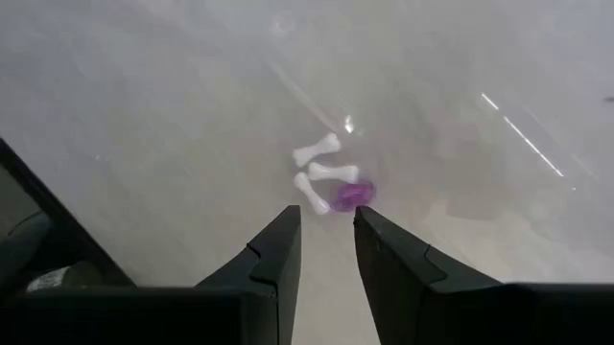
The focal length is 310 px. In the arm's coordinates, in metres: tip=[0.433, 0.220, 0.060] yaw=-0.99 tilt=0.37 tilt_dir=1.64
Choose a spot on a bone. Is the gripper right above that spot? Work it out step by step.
Bone: pixel (329, 145)
Going straight down, the gripper lands at: (359, 188)
Gap right in the image ≈ -0.016 m
Gap up in the image ≈ 0.021 m
Image right, in the arm's axes = (cos(yaw), sin(yaw)) = (cos(-0.99), sin(-0.99)) = (0.549, -0.836)
Image up, in the arm's axes = (-sin(yaw), cos(yaw)) = (0.836, 0.549)
Move = gap right × image right + gap up × image up = -0.016 × (0.549, -0.836) + 0.021 × (0.836, 0.549) = (0.009, 0.025) m
Goal = tip + move = (0.433, 0.220) + (0.009, 0.025) = (0.442, 0.245) m
Distance to move = √(0.009² + 0.025²) = 0.027 m
Lined up (within 0.02 m)? 0.027 ≥ 0.02, so no
